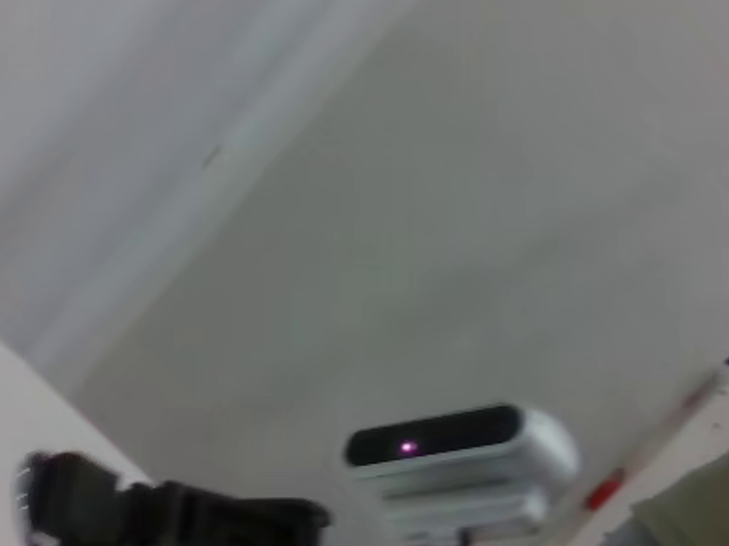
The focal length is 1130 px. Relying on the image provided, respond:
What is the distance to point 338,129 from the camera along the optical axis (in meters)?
1.565

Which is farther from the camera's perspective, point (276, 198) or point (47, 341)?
point (276, 198)

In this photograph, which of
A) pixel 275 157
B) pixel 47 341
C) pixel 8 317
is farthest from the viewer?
pixel 275 157

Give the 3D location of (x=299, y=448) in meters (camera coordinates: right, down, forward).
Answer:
(-0.095, 0.257, 1.648)

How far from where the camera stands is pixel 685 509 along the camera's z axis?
101.7 cm

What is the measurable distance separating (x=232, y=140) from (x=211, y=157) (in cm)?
3.5

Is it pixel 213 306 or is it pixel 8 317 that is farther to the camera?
pixel 213 306

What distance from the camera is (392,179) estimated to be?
1579 millimetres

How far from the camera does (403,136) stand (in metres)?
1.569

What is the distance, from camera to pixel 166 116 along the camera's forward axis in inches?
40.28

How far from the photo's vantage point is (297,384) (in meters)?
1.628

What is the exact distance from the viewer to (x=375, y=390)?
64.20 inches

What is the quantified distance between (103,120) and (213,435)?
826 mm

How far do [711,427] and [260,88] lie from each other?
33.31 inches

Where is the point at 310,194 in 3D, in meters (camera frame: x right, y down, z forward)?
(-0.075, -0.109, 1.578)

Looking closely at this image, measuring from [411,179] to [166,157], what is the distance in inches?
20.72

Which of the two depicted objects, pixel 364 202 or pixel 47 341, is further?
pixel 364 202

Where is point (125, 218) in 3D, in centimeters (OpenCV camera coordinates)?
(-24.7, -5.6, 116.9)

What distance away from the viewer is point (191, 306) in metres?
1.602

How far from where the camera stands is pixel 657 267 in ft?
5.263

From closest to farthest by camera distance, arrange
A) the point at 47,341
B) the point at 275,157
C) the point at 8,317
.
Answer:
the point at 8,317 → the point at 47,341 → the point at 275,157

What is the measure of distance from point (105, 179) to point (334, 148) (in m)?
0.592

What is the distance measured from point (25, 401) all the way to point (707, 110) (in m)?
1.104
